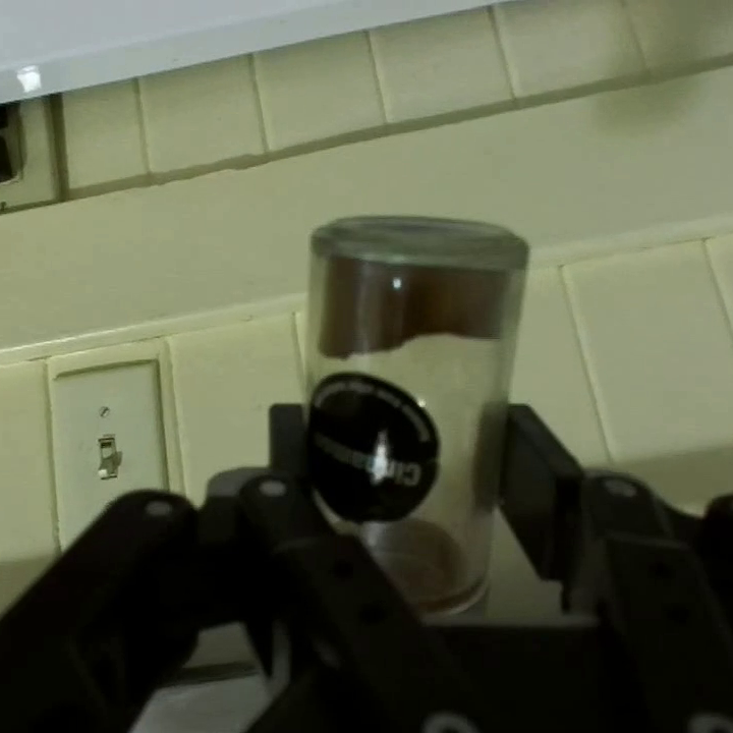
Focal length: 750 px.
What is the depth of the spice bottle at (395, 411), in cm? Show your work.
Physical size ~ 3.8 cm
Endpoints: (307, 400), (502, 425)
Size in the image = sqrt((502 - 307)**2 + (425 - 400)**2) = 197 px
Distance = focal length * physical size / size in the image = 750 * 3.8 / 197 = 14.5 cm
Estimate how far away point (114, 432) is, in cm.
46.8
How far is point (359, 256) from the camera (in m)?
0.136
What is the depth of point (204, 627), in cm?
12.0
